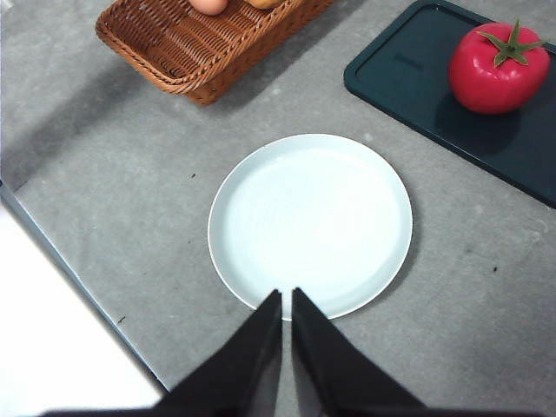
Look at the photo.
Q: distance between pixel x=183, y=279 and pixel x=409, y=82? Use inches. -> Roughly 12.1 inches in a straight line.
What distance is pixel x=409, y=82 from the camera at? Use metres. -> Roughly 0.417 metres.
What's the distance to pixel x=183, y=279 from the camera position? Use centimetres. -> That's 36.9 centimetres.
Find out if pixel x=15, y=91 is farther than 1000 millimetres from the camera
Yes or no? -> No.
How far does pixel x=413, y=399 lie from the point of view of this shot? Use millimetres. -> Around 69 millimetres.
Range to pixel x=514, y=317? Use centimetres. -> It's roughly 30.5 centimetres from the lens.
